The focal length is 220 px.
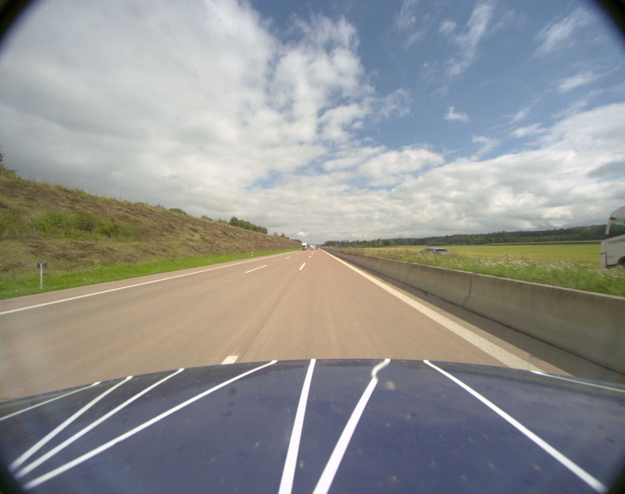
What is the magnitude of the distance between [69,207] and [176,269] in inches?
570

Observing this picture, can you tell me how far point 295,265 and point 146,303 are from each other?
13.4m

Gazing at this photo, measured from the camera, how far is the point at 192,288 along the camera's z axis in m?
9.84

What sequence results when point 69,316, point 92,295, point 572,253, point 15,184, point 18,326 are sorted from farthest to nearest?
1. point 572,253
2. point 15,184
3. point 92,295
4. point 69,316
5. point 18,326

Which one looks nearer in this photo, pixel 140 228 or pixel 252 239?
pixel 140 228

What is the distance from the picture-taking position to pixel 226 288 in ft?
30.7

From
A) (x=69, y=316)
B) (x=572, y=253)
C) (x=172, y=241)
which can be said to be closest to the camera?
(x=69, y=316)

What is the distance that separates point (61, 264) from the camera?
14.3m

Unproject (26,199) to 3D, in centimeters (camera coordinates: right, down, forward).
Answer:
(-2438, -424, 1861)

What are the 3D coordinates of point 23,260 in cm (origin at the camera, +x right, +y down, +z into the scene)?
(-1705, 67, 1292)

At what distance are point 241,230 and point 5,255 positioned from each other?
6322 cm

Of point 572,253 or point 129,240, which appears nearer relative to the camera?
point 129,240

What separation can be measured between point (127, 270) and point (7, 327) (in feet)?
45.5

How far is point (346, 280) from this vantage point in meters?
10.6

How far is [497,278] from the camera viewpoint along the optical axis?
5.05m

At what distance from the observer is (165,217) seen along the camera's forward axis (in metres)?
37.5

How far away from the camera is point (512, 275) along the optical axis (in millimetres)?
5066

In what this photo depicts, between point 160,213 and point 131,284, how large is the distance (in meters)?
33.4

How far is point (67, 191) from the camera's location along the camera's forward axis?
24.4m

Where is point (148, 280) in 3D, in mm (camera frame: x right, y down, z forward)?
(-9905, 1838, 13142)

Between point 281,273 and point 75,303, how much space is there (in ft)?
29.3

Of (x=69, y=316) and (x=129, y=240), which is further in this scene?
(x=129, y=240)

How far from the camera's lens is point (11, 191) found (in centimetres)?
1838
